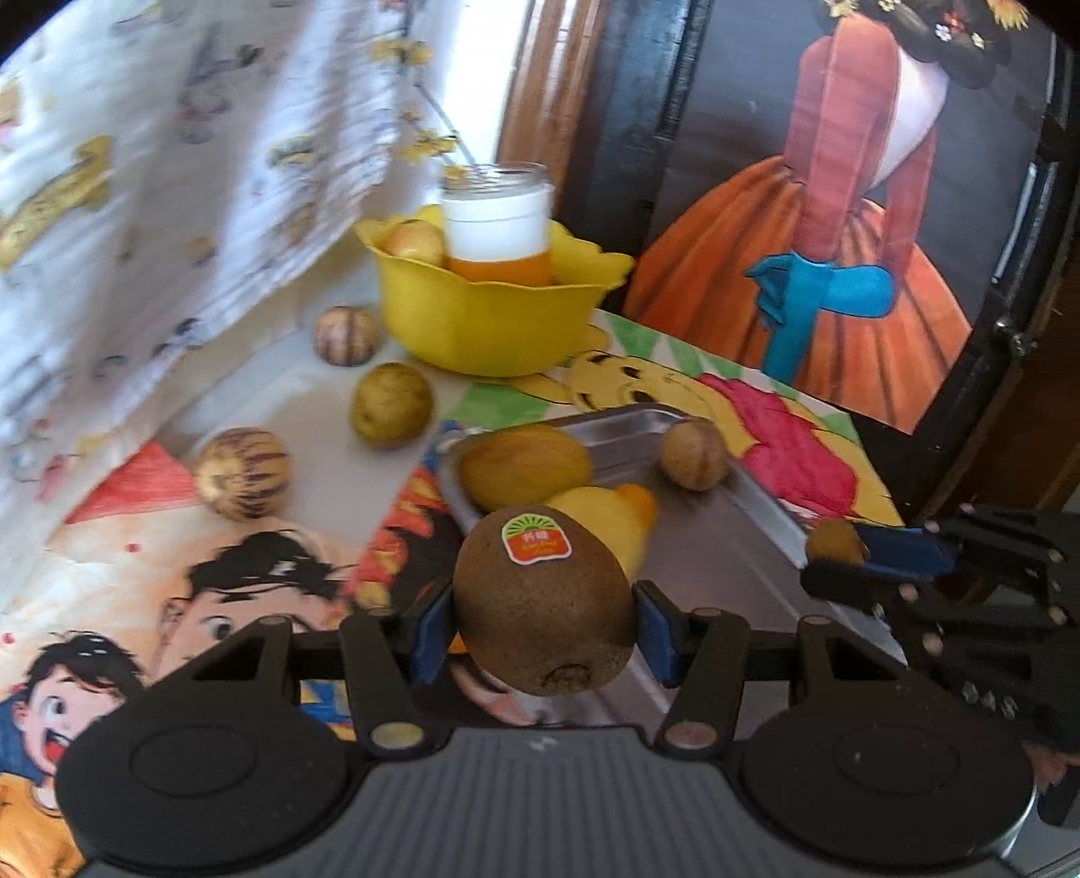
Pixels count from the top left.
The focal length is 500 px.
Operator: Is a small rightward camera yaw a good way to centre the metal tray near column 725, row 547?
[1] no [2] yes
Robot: 2
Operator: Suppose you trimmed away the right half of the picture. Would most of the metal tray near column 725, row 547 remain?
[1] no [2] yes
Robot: 1
